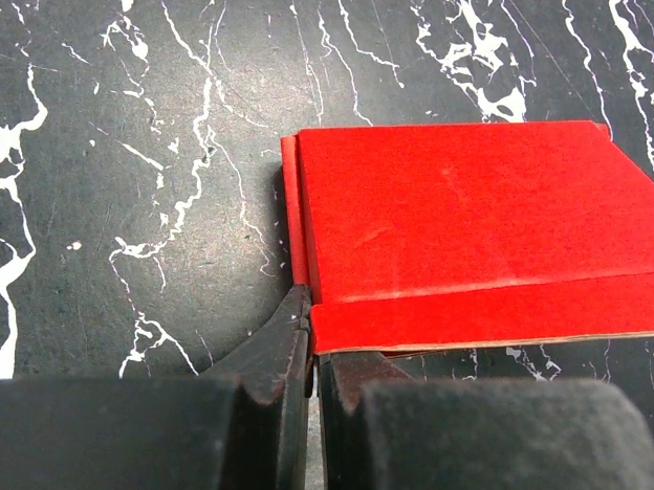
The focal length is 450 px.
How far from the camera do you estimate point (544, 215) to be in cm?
13.8

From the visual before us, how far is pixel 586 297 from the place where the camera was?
11.2 centimetres

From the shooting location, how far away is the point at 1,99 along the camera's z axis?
0.529 ft

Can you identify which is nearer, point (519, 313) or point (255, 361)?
point (255, 361)

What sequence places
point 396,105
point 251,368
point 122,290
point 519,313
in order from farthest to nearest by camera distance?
point 396,105, point 122,290, point 519,313, point 251,368

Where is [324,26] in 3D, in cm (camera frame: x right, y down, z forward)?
(-0.1, -9.8, 20.4)

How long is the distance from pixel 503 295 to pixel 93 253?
13.8 cm

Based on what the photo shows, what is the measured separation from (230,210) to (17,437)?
0.496ft

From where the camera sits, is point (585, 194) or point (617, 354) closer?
point (585, 194)

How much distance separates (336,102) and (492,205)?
0.091 m

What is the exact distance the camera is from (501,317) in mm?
107

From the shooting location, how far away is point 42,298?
155 mm

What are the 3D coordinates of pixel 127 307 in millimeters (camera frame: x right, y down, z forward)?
(-72, 23, 162)

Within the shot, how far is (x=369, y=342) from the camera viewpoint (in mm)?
100

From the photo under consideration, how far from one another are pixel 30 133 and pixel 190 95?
6.0 centimetres

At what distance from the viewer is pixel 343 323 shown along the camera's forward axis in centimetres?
10.5

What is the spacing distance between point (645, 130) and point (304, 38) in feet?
0.638

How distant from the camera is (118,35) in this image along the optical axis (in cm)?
17.7

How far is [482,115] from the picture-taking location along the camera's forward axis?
0.221 meters

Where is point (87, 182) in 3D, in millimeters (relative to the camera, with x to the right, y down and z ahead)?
(-88, -23, 165)

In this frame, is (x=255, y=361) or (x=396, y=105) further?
(x=396, y=105)

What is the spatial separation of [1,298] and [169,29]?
0.120 metres

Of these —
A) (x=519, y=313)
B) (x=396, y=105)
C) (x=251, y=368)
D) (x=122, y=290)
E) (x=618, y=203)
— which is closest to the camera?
(x=251, y=368)
